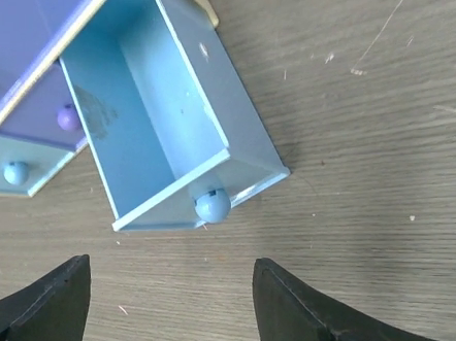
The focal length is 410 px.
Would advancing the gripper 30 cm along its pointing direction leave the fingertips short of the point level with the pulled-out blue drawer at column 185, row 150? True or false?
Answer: False.
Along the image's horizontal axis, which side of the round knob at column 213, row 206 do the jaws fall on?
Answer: Left.
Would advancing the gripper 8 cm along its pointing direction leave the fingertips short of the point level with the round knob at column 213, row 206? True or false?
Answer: False.
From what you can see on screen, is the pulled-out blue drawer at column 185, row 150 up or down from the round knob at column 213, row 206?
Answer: Up.
